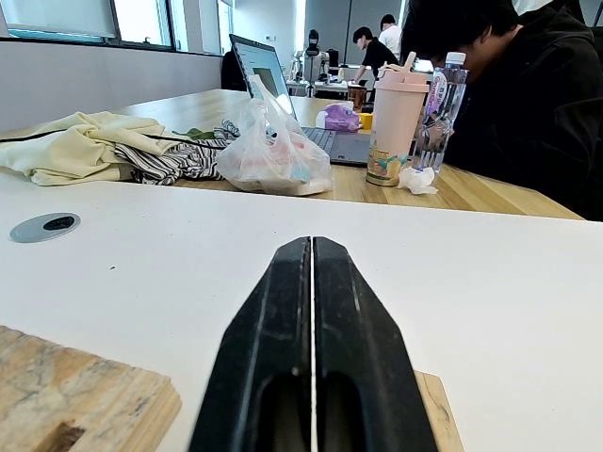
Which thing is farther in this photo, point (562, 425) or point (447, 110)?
point (447, 110)

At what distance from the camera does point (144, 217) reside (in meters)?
0.339

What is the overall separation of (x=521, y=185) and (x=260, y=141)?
53.5 centimetres

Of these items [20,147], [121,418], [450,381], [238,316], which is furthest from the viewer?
[20,147]

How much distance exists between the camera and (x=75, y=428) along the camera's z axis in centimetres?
12.1

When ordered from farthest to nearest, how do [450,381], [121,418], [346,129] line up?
[346,129]
[450,381]
[121,418]

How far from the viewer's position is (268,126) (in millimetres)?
456

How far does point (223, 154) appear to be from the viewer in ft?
1.495

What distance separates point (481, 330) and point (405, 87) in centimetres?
36.2

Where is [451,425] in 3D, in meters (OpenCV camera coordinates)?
(0.078, 0.102, 0.154)

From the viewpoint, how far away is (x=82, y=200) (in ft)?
1.196

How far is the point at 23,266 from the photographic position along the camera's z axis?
24.8 cm

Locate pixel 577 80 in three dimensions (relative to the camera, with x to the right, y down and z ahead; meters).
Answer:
(0.510, -0.294, 0.527)

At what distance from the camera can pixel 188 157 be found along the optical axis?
1.677 feet

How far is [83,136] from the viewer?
393 mm

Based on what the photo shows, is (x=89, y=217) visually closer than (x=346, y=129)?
Yes

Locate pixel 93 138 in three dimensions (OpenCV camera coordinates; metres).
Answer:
(-0.308, -0.141, 0.413)

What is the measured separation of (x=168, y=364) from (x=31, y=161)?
384 mm

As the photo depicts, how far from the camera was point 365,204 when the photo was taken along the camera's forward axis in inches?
16.56

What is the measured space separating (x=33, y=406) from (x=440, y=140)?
63.1 cm

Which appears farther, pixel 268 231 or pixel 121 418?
pixel 268 231

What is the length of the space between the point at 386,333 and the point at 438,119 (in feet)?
1.893

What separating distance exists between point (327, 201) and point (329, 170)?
0.104 meters
